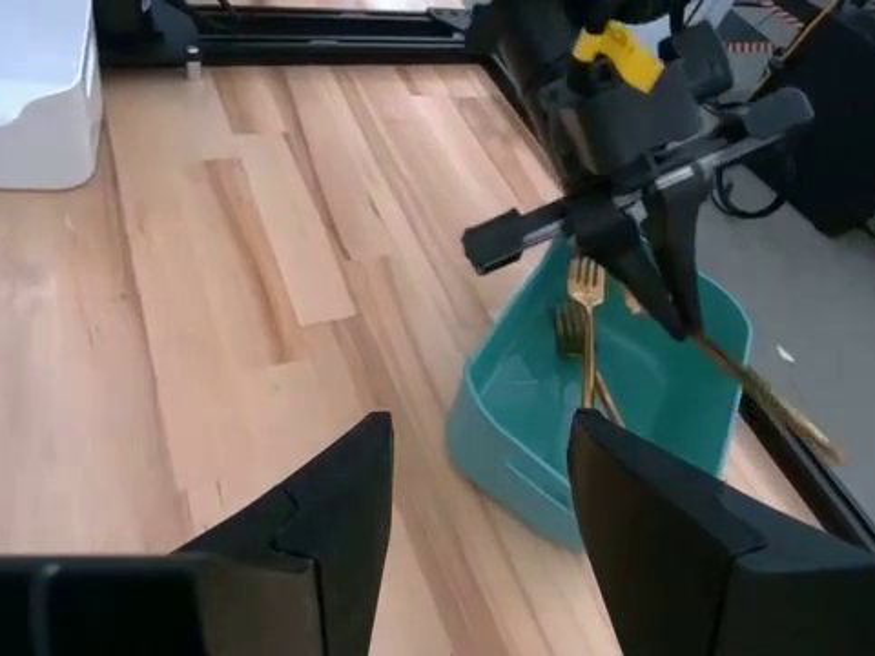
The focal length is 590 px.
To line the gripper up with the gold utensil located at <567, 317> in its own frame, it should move 0.088 m right and 0.086 m down.
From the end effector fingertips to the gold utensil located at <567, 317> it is 0.333 m.
